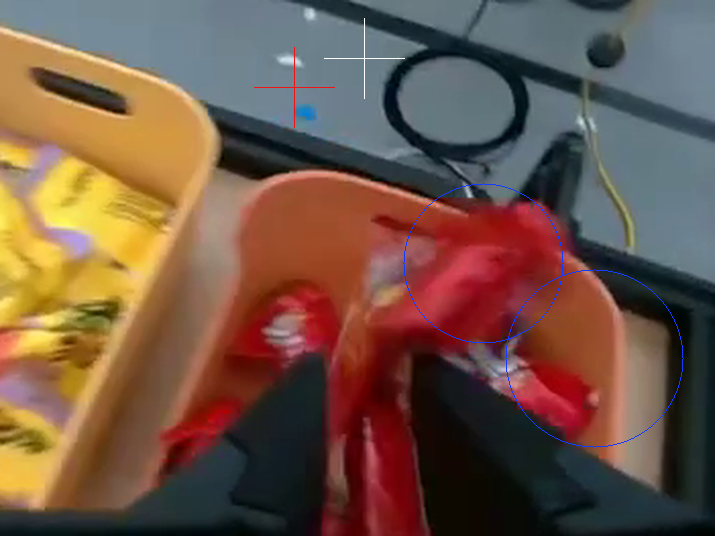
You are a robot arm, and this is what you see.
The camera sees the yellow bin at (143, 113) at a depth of 0.27 meters.
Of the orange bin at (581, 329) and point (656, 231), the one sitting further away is point (656, 231).
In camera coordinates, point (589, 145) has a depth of 1.55 meters.
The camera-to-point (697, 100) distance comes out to 1.69 meters.
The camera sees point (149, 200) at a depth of 0.29 meters.
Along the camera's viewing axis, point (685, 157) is 1.58 meters out.
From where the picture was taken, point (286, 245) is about 0.27 meters away.
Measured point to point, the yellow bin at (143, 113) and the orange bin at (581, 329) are 0.19 meters apart.
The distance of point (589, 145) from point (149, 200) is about 1.43 meters.
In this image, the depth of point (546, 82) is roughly 1.63 meters.
